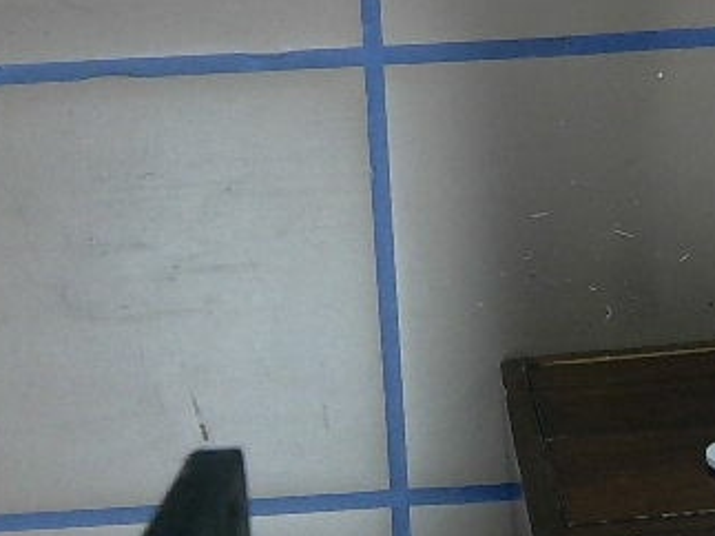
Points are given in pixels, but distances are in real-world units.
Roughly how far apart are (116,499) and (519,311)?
0.781ft

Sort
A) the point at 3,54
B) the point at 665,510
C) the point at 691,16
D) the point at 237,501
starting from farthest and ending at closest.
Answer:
1. the point at 3,54
2. the point at 691,16
3. the point at 665,510
4. the point at 237,501

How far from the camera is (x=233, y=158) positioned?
1.769 ft

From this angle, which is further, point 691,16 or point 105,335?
point 105,335

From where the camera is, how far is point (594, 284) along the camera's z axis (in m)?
0.536

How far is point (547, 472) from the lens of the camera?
39.6cm

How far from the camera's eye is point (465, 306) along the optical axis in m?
0.544

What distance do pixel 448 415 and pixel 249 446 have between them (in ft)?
0.352

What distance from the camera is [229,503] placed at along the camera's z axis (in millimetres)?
139

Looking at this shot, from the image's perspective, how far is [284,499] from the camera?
1.883 ft

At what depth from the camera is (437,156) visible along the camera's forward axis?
530mm

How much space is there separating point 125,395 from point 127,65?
17.3 cm

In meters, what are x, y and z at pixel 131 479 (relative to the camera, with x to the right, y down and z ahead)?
(-0.119, 0.112, 0.579)

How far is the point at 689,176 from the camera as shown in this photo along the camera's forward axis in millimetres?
521

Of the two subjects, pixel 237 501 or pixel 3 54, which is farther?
pixel 3 54

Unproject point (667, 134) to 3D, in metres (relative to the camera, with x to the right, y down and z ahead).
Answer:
(0.159, -0.069, 0.517)

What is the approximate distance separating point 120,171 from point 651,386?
288mm

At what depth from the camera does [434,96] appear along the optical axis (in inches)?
20.62

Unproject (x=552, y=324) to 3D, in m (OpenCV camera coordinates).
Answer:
(0.103, 0.030, 0.542)

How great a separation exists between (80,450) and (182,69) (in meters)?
0.210

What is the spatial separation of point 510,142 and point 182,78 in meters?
0.169

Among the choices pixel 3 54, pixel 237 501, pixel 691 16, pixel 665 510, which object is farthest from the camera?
pixel 3 54
